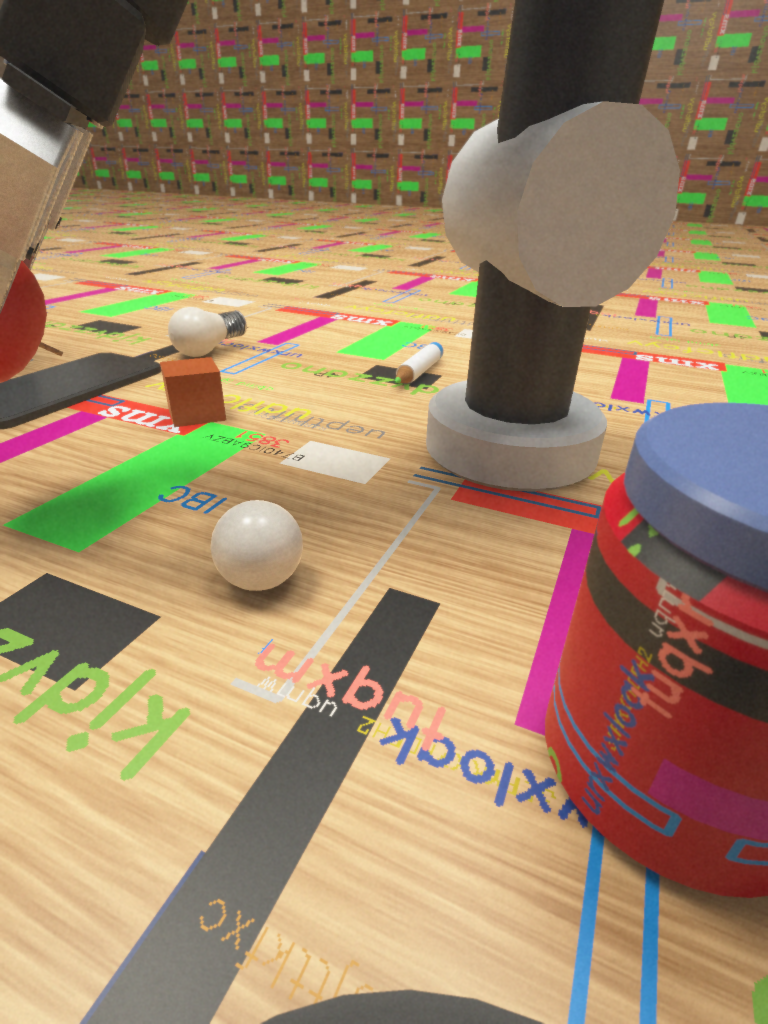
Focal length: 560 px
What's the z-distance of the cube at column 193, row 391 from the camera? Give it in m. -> 0.396 metres
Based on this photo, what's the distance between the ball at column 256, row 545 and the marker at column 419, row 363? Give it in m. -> 0.321 metres
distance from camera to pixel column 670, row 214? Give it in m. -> 0.276 metres
